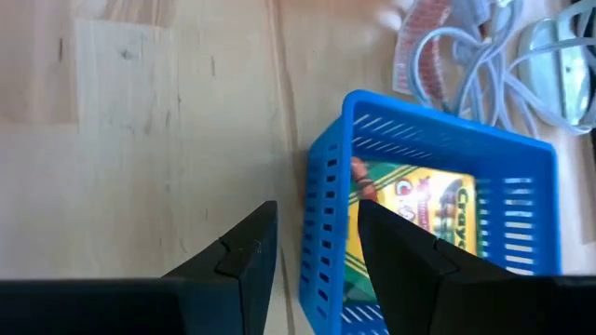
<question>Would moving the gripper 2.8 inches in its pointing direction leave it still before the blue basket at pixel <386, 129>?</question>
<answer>no</answer>
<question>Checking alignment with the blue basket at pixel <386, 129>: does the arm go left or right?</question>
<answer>right</answer>
